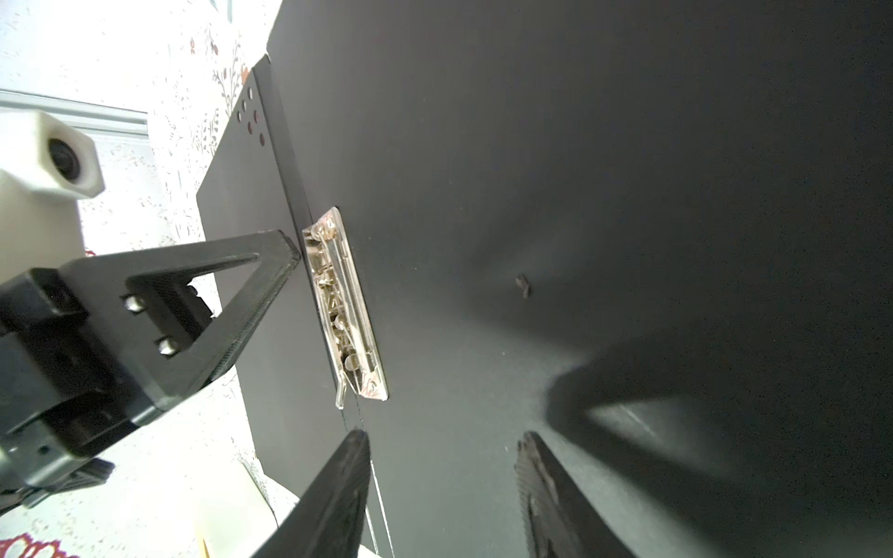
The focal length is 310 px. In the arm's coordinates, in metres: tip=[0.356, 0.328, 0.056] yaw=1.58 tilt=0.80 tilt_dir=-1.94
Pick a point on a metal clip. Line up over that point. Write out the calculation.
Metal clip: pixel (339, 301)
Going straight down, the gripper lands at: (497, 403)
Gap right in the image: about -0.098 m
Gap up in the image: about 0.020 m
Image right, in the arm's axes = (cos(yaw), sin(yaw)) = (cos(1.58), sin(1.58)) = (-0.009, 1.000)
Image up, in the arm's axes = (-sin(yaw), cos(yaw)) = (-1.000, -0.009)
Move = gap right * image right + gap up * image up = -0.098 * (-0.009, 1.000) + 0.020 * (-1.000, -0.009) = (-0.019, -0.098) m
Target = tip + move = (0.356, 0.328) + (-0.019, -0.098) = (0.337, 0.230) m
Distance to move = sqrt((-0.019)^2 + (-0.098)^2) = 0.100 m
Lined up before moving (within 0.02 m)? 0.100 >= 0.02, so no
